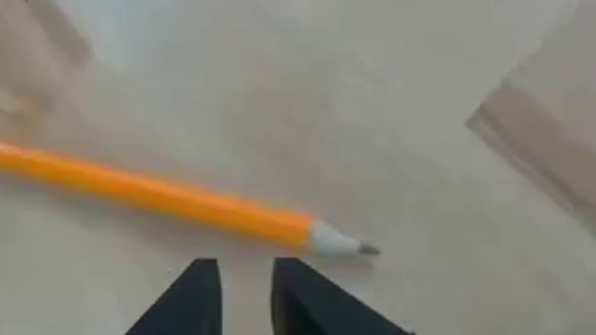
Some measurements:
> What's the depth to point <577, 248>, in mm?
~123 mm
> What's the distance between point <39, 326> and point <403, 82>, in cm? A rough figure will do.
~12 cm
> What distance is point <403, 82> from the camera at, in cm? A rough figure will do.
~13 cm
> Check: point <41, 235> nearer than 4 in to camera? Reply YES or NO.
NO
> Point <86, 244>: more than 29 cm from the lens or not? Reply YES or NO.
NO
